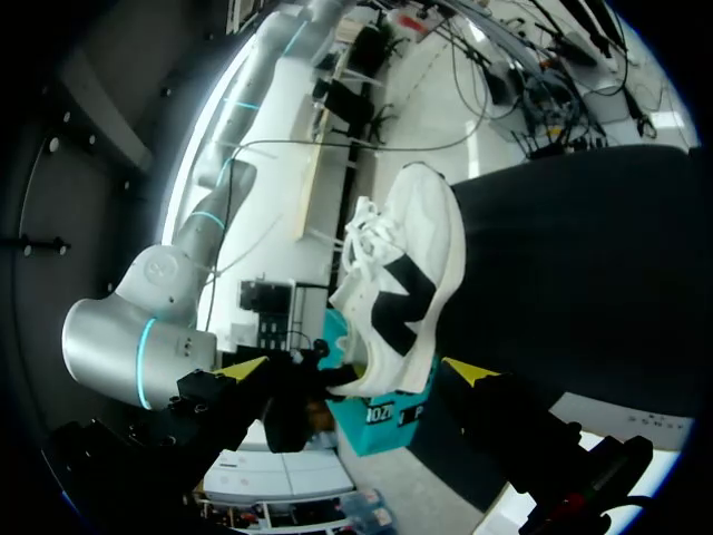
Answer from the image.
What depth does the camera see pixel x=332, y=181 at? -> Maybe 3.46m.
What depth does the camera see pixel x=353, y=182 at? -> Maybe 3.45m.
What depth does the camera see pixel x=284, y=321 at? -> Maybe 2.83m.
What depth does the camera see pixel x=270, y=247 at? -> Maybe 3.04m.
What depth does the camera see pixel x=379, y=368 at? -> Maybe 0.25m.
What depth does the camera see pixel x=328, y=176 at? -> Maybe 3.43m.
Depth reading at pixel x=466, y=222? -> I'd say 0.47m.
